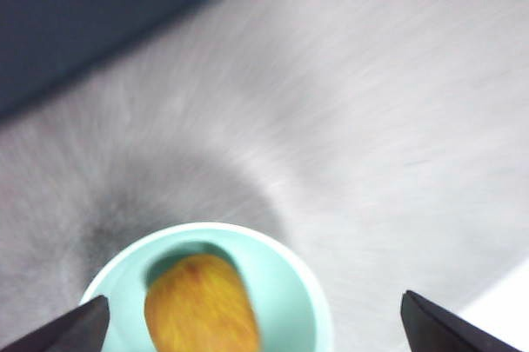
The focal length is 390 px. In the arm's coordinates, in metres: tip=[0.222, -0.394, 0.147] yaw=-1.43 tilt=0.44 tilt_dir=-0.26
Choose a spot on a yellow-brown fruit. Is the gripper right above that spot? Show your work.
Yellow-brown fruit: at (203, 322)
Where the gripper would land: (227, 270)
Offset right in the image ~ -0.014 m
Offset up in the image ~ -0.025 m
Image right, in the arm's axes = (cos(yaw), sin(yaw)) = (cos(-1.43), sin(-1.43)) = (0.140, -0.990)
Image up, in the arm's axes = (-sin(yaw), cos(yaw)) = (0.990, 0.140)
Move = offset right * image right + offset up * image up = -0.014 * (0.140, -0.990) + (-0.025) * (0.990, 0.140) = (-0.027, 0.010) m
Goal = tip + move = (0.222, -0.394) + (-0.027, 0.010) = (0.195, -0.384) m
Length of the move = sqrt((-0.027)**2 + 0.010**2) = 0.029 m
Lined up (within 0.02 m)? 0.029 >= 0.02, so no
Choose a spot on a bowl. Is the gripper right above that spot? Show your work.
Bowl: at (316, 304)
Where the gripper would land: (227, 270)
Offset right in the image ~ 0.047 m
Offset up in the image ~ -0.018 m
Image right, in the arm's axes = (cos(yaw), sin(yaw)) = (cos(-1.43), sin(-1.43)) = (0.140, -0.990)
Image up, in the arm's axes = (-sin(yaw), cos(yaw)) = (0.990, 0.140)
Move = offset right * image right + offset up * image up = 0.047 * (0.140, -0.990) + (-0.018) * (0.990, 0.140) = (-0.011, -0.049) m
Goal = tip + move = (0.222, -0.394) + (-0.011, -0.049) = (0.211, -0.443) m
Length of the move = sqrt((-0.011)**2 + (-0.049)**2) = 0.050 m
Lined up (within 0.02 m)? 0.050 >= 0.02, so no
